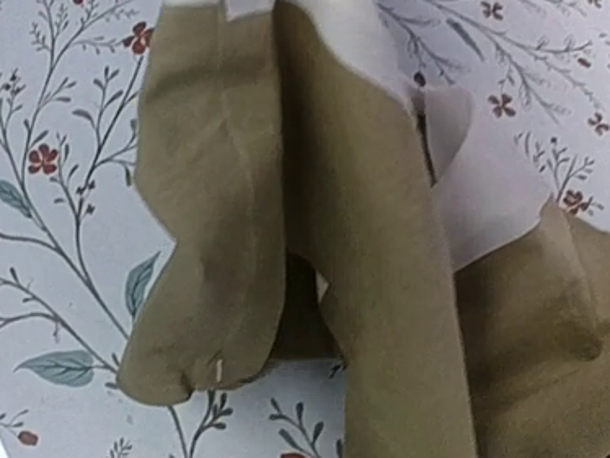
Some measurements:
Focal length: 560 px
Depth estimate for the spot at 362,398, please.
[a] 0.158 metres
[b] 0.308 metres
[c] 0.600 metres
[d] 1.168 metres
a

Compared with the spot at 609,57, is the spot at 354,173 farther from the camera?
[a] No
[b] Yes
a

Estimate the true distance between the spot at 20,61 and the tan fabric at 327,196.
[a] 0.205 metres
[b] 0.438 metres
a

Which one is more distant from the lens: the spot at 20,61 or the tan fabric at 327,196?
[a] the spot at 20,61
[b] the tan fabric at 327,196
a

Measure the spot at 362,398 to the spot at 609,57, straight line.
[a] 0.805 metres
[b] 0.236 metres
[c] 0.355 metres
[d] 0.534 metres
b

